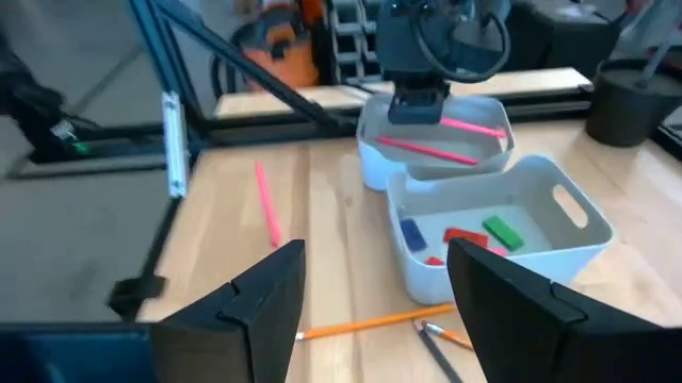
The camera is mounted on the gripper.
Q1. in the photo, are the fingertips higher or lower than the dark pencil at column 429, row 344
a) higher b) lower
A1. a

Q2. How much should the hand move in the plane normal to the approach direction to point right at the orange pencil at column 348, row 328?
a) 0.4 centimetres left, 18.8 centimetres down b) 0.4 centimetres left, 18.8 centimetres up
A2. a

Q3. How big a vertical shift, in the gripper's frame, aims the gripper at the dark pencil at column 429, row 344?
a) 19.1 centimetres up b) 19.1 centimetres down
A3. b

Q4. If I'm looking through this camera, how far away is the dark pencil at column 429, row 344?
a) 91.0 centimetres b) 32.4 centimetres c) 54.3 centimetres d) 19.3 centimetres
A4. b

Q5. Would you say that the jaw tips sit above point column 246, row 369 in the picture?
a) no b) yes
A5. b

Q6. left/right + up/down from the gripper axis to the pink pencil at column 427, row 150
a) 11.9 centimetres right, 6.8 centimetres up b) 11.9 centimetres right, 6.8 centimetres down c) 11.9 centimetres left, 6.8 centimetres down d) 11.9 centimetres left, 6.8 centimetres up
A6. b

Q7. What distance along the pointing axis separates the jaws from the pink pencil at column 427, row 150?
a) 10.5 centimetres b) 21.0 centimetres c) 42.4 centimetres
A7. c

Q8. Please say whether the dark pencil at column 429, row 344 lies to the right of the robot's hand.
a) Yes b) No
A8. a

